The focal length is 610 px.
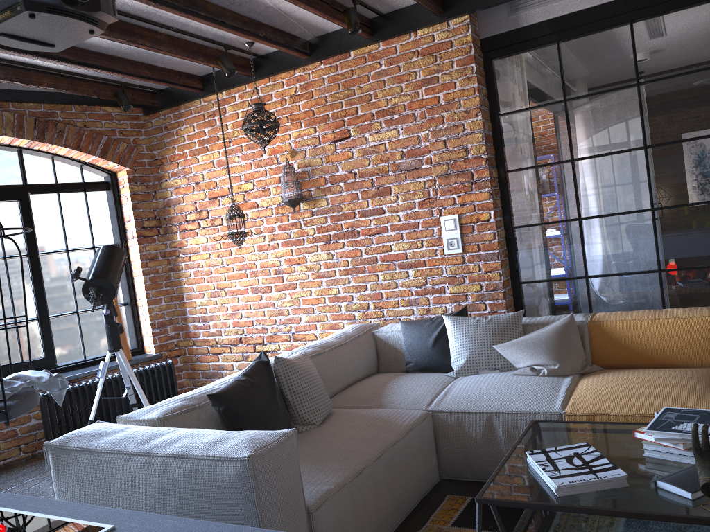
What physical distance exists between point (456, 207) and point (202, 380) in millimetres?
2754

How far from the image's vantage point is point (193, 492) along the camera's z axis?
198 centimetres

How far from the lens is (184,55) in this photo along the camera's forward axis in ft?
13.3

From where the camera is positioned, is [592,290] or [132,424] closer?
[132,424]

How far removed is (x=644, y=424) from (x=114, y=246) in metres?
3.60

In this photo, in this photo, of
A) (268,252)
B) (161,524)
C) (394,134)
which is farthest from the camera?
(268,252)

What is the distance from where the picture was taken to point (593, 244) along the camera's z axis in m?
3.88

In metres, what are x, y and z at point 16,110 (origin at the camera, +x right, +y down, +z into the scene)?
(-2.56, -1.21, 4.65)

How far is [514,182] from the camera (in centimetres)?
408

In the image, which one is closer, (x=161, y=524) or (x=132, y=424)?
(x=161, y=524)

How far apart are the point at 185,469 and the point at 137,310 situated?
3.68 m

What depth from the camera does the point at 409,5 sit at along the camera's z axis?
4025 millimetres

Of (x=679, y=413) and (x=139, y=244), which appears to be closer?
(x=679, y=413)

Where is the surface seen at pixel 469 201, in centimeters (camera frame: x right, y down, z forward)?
(75, -45, 403)

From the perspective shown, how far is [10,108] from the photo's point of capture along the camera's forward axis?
4.63 meters

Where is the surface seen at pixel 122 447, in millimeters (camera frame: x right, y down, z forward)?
(-833, 635, 2202)

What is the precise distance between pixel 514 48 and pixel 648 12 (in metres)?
0.78

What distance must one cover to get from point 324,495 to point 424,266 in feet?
7.43

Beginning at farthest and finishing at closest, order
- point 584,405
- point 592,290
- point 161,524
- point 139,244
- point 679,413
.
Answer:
1. point 139,244
2. point 592,290
3. point 584,405
4. point 679,413
5. point 161,524

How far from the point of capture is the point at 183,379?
5451 millimetres

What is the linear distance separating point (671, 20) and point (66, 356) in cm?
4136

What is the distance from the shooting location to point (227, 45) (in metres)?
4.29

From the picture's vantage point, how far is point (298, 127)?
4.60 meters
